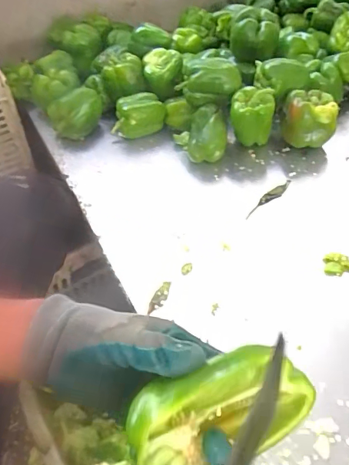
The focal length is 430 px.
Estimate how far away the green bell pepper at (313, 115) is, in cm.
77.8
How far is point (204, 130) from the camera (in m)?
0.744
